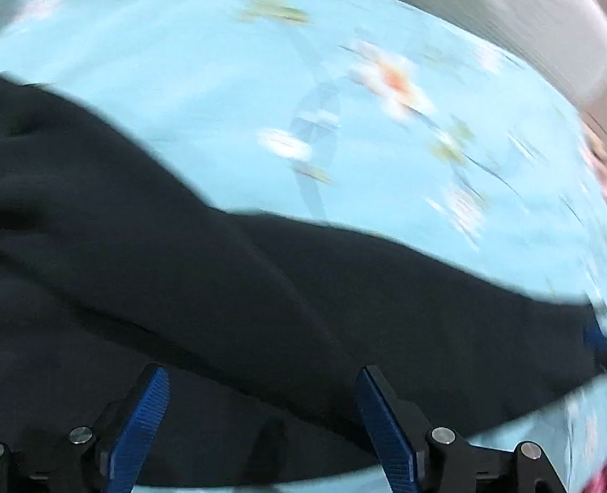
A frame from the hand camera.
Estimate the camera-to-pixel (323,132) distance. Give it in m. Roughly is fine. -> 0.25 m
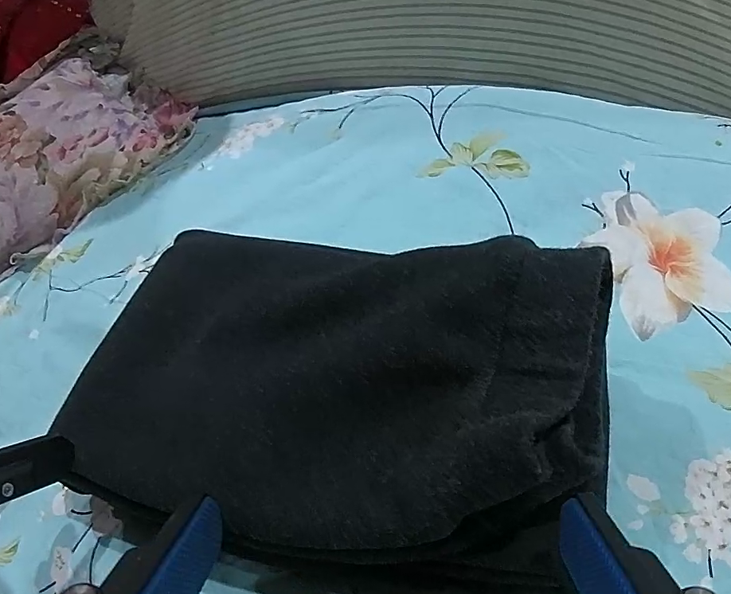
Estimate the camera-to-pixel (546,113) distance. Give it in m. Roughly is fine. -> 0.33 m
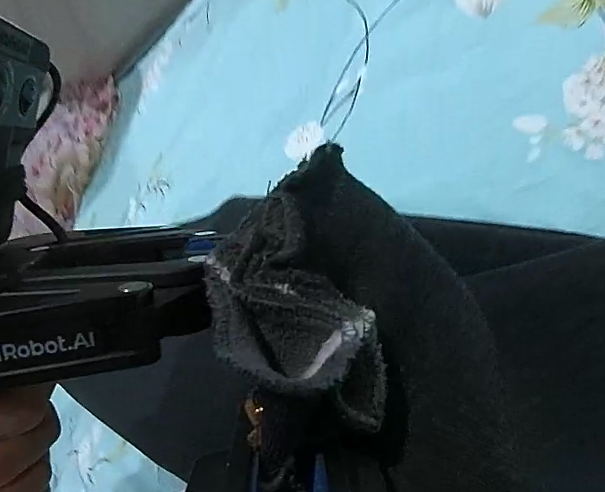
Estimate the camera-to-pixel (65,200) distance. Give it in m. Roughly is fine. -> 0.57 m
